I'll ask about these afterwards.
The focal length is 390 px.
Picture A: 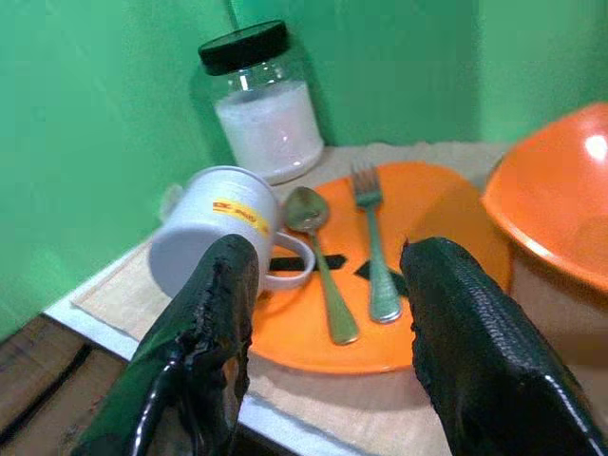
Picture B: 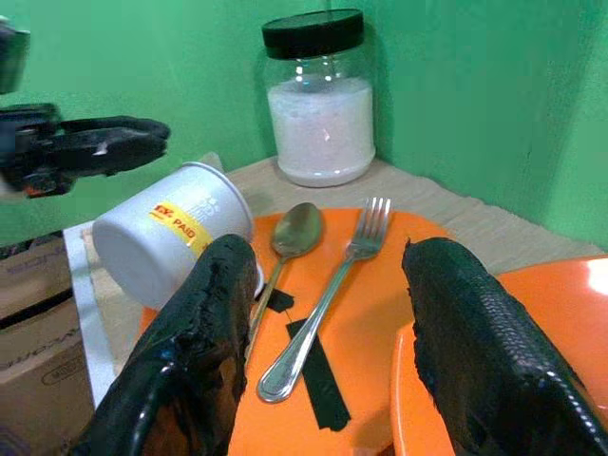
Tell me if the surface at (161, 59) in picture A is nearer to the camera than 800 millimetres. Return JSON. {"estimate": true}
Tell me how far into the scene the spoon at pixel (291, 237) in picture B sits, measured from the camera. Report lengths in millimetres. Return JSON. {"estimate_mm": 317}
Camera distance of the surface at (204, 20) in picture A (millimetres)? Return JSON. {"estimate_mm": 444}
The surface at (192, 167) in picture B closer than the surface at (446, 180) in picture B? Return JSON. {"estimate": true}
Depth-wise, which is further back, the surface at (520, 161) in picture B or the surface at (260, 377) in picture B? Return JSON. {"estimate": "surface at (520, 161) in picture B"}
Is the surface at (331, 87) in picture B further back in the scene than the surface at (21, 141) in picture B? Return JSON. {"estimate": true}
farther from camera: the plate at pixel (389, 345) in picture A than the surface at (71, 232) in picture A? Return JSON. {"estimate": false}
